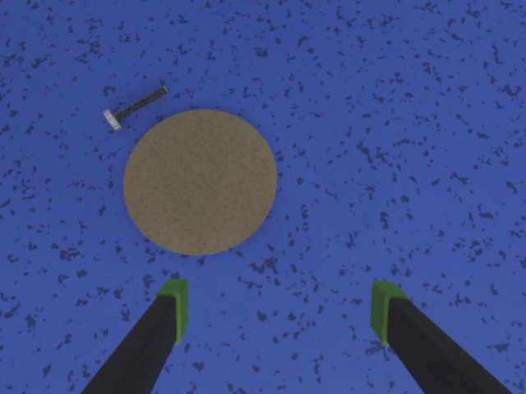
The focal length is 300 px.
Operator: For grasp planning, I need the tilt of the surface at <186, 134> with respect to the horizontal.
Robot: 0 degrees
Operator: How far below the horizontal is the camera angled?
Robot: 75 degrees
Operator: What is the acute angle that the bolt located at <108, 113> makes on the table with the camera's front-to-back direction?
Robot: 53 degrees
